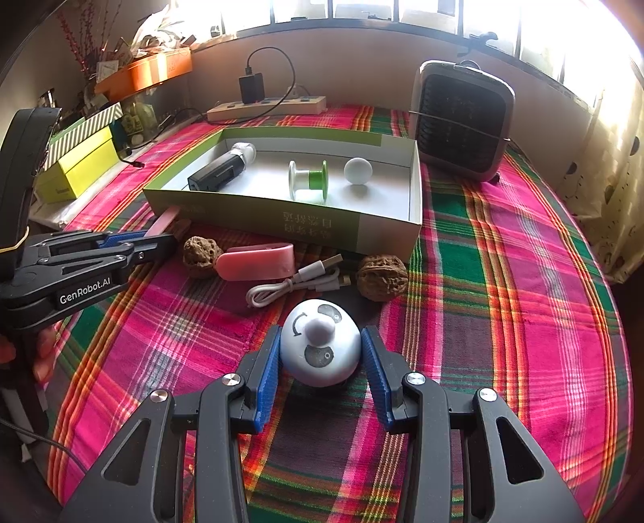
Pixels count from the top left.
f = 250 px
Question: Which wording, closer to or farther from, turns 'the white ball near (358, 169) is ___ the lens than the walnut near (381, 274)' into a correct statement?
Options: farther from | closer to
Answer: farther from

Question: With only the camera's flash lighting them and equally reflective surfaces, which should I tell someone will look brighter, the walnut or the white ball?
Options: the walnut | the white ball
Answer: the walnut

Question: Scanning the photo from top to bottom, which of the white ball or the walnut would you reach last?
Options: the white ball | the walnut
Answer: the walnut

